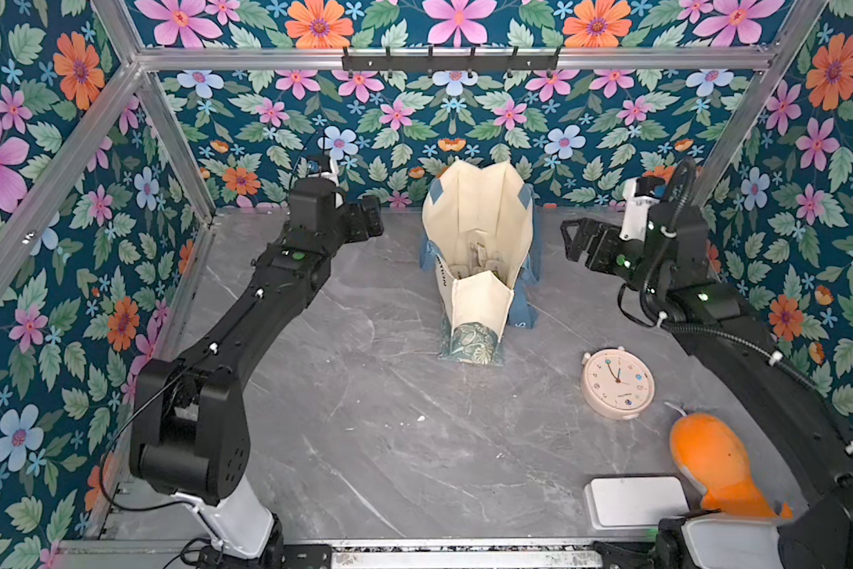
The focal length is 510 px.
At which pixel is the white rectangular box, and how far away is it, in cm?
(614, 502), 78.5 cm
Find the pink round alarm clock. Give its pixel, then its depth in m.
(618, 382), 0.925 m
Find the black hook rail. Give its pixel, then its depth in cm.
(414, 63), 93.9 cm
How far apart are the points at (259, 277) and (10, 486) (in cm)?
48.3
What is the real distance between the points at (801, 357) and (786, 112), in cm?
45.6
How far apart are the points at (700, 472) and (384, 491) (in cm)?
50.0
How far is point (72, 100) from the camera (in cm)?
81.9
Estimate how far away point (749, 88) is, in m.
1.004
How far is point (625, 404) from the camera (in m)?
0.895
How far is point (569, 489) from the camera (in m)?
0.835
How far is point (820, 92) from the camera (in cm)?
86.7
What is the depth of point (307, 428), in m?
0.909
